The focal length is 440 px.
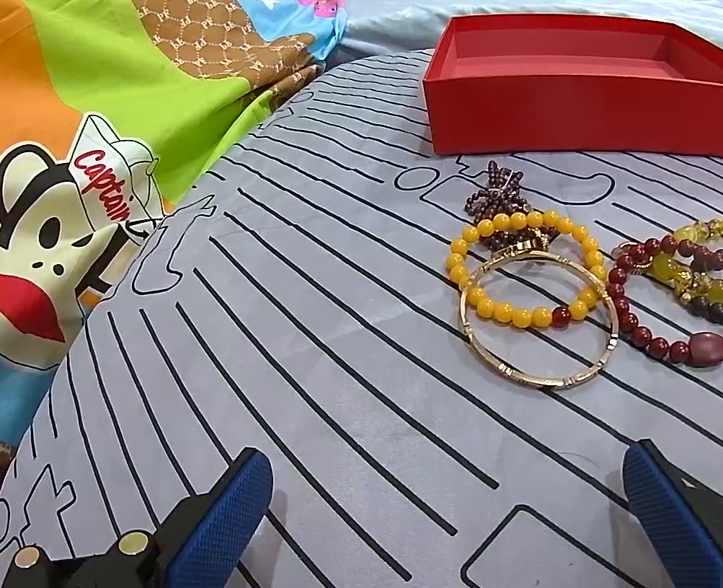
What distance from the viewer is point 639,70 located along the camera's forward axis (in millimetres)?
327

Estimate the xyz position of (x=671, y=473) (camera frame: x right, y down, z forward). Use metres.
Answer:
(0.068, 0.041, 0.076)

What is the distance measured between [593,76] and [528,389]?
0.178 metres

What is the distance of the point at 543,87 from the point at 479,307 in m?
0.140

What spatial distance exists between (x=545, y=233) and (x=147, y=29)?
0.451m

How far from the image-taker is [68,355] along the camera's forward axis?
21.4 cm

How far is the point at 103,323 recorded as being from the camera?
222 mm

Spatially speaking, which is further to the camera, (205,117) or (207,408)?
(205,117)

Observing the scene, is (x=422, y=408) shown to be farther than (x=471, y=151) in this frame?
No

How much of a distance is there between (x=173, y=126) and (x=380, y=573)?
1.234ft

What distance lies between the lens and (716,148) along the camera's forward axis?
19.7cm

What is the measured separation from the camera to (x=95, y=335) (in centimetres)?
21.7

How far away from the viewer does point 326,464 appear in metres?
0.136

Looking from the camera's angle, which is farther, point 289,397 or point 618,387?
point 289,397

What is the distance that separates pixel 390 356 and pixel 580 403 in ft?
0.228

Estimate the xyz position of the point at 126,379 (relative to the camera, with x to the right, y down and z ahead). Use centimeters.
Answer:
(-11.3, 3.8, 18.7)

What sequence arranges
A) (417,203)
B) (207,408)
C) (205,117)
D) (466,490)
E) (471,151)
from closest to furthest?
(466,490) → (207,408) → (417,203) → (471,151) → (205,117)

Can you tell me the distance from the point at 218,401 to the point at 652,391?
0.524 feet

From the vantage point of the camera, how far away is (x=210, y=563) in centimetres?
7.9

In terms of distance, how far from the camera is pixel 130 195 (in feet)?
1.096

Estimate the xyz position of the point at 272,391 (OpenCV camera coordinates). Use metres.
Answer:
(-0.034, 0.036, 0.163)

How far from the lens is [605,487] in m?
0.105

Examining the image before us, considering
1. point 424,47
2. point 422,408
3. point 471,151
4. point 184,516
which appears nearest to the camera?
point 184,516
